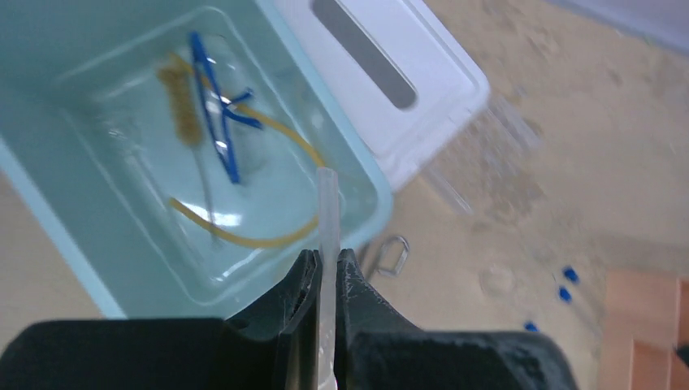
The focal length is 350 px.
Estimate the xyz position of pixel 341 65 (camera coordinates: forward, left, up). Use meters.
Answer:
(0.402, 0.009, 0.153)

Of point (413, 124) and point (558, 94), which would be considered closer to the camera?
point (413, 124)

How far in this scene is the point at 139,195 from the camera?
35.7 centimetres

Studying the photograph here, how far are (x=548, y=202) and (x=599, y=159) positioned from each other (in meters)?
0.104

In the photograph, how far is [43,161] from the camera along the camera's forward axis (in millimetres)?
250

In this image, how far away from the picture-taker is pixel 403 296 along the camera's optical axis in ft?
1.361

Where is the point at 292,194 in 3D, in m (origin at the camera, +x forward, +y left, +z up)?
(0.392, 0.064, 0.004)

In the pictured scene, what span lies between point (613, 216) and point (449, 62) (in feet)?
1.025

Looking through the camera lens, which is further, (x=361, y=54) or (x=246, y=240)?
(x=361, y=54)

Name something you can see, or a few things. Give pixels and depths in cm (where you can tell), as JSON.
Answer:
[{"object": "white lid", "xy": [422, 89], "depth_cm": 42.1}, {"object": "clear slender tube", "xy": [327, 211]}, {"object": "teal plastic bin", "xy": [49, 219], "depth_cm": 22.5}]

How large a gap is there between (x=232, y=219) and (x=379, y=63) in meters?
0.246

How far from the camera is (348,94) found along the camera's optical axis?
0.401 m

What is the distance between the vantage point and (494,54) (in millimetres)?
459

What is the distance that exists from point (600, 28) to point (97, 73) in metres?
0.638

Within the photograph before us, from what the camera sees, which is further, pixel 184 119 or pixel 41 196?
pixel 184 119

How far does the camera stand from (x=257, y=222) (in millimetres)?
383

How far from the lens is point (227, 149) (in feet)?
1.232

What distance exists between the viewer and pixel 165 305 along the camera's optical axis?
28.8cm
